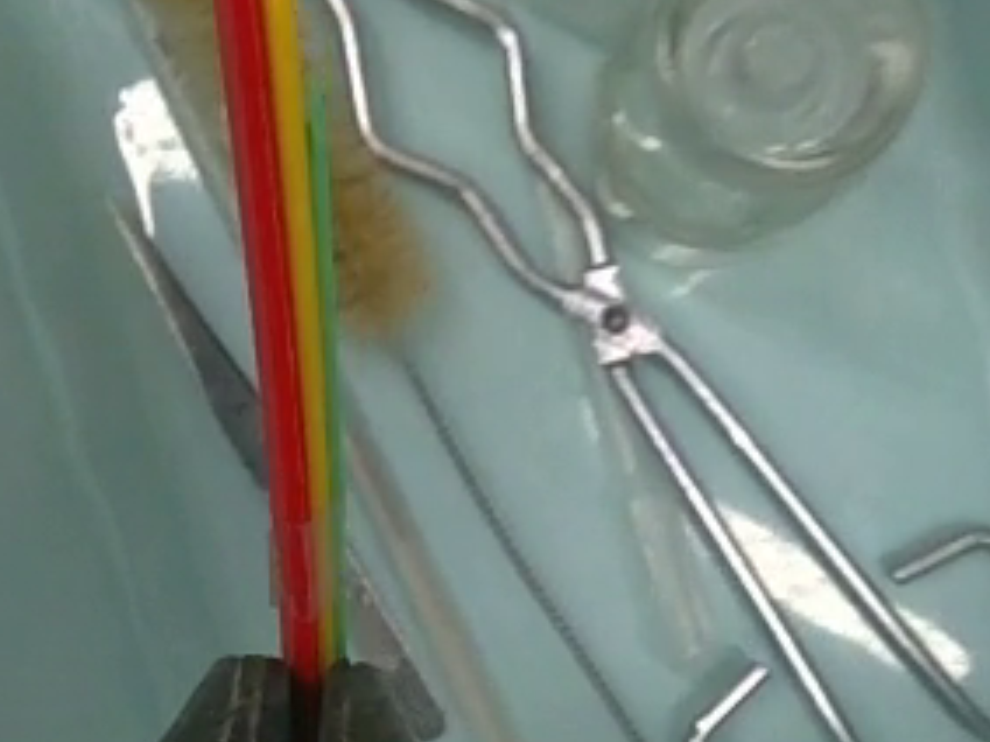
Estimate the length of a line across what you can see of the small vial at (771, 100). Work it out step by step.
Actual size ≈ 3.7 cm
Endpoints: (656, 0), (857, 174)
Size in the image = √((857 − 656)² + (174 − 0)²) = 266 px
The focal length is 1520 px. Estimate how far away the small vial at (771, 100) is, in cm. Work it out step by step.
Distance from the camera = focal length × actual size ÷ size in the image = 1520 × 3.7 ÷ 266 = 21.1 cm
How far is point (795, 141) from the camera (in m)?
0.20
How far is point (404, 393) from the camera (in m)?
0.30
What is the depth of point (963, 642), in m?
0.29
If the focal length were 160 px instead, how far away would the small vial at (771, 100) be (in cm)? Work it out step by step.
Distance from the camera = focal length × actual size ÷ size in the image = 160 × 3.7 ÷ 266 = 2.2 cm
